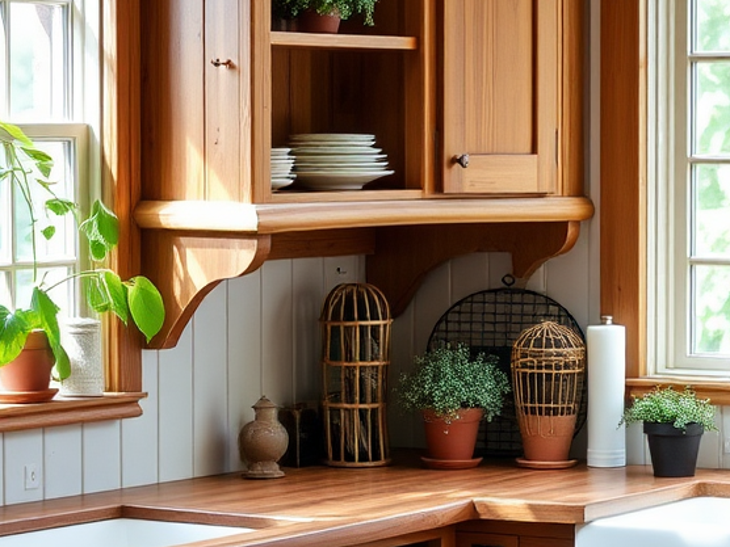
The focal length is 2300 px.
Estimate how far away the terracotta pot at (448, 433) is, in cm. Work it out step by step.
Endpoints: (422, 415), (483, 415)
True size ≈ 13.9 cm
Apparent size = 483 - 422 = 61 px
Depth = focal length * true size / apparent size = 2300 * 13.9 / 61 = 524.1 cm
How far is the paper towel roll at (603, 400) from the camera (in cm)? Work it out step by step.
Endpoints: (606, 315), (606, 467)
True size ≈ 34.4 cm
Apparent size = 467 - 315 = 152 px
Depth = focal length * true size / apparent size = 2300 * 34.4 / 152 = 520.5 cm
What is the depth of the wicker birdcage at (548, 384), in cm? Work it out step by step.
Endpoints: (547, 320), (547, 468)
True size ≈ 33.9 cm
Apparent size = 468 - 320 = 148 px
Depth = focal length * true size / apparent size = 2300 * 33.9 / 148 = 526.8 cm
